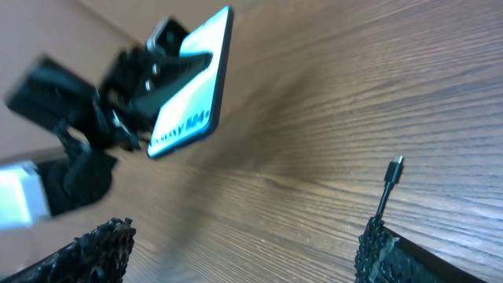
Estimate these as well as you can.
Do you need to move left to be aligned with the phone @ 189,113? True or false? True.
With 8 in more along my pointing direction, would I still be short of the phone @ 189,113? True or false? False.
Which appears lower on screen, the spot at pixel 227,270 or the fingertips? The spot at pixel 227,270.
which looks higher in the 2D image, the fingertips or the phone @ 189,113 The phone @ 189,113.
